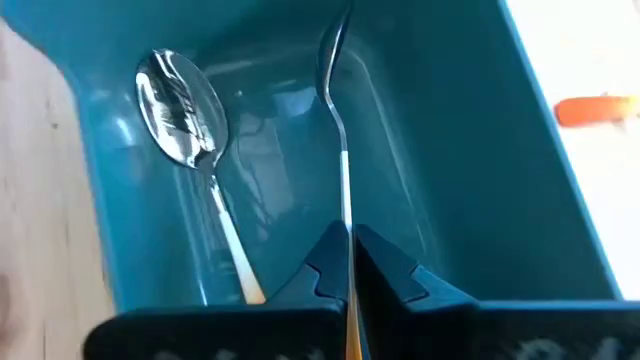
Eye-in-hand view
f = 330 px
the spot at x=567, y=109 z-depth: 18.6 centimeters.
closest to lens, the spot at x=108, y=161 or the spoon near x=341, y=150: The spot at x=108, y=161.
the spot at x=613, y=156 depth: 18.6 centimeters.
